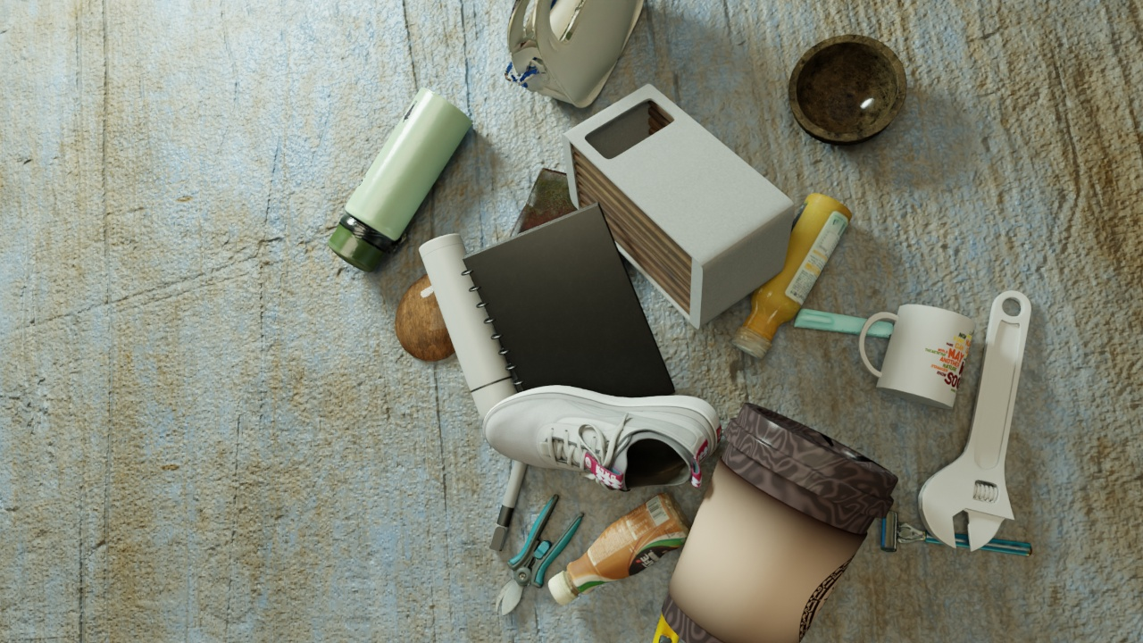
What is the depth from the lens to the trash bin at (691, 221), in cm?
86.6
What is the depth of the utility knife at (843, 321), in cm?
89.1
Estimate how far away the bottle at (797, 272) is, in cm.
89.6
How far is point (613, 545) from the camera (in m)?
0.864
